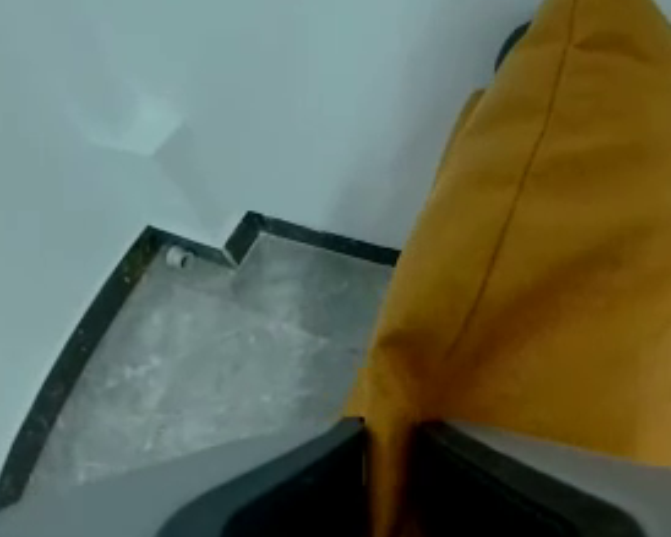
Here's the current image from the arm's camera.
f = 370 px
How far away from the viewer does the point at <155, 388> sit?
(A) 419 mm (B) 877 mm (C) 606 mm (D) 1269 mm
B
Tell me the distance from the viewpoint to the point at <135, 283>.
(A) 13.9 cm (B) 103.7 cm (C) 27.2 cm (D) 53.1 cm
B
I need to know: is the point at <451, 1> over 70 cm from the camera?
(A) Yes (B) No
B
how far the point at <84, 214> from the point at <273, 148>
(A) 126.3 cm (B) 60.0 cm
B
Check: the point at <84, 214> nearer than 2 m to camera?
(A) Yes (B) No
A
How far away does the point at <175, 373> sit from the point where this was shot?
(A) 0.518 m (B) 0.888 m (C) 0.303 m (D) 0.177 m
B
